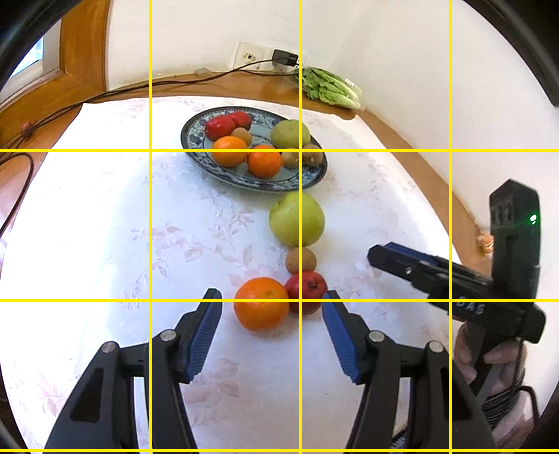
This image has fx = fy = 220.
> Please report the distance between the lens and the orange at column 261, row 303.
12.2cm
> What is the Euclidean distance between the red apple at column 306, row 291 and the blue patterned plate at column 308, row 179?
13.3cm
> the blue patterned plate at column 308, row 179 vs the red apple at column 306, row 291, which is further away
The blue patterned plate
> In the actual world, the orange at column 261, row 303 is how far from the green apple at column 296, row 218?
6.9cm
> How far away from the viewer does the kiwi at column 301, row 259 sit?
16.0cm
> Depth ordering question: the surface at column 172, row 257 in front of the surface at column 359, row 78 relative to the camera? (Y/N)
Y
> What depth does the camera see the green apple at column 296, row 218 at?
15.9cm
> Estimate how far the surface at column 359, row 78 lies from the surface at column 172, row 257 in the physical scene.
83.4cm
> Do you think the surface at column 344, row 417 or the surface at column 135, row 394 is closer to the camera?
The surface at column 135, row 394
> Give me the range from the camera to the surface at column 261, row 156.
19.5cm
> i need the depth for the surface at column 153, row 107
25.4cm
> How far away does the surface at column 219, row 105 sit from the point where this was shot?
30.3cm
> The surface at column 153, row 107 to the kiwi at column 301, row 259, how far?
32.1cm
